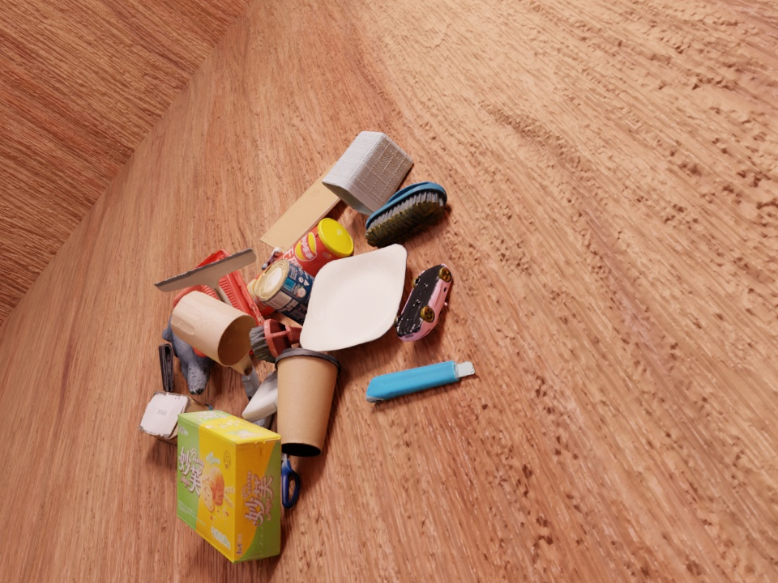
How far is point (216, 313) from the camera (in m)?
1.24
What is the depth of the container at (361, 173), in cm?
119.6
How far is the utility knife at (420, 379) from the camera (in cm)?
89.3
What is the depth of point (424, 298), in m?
0.93
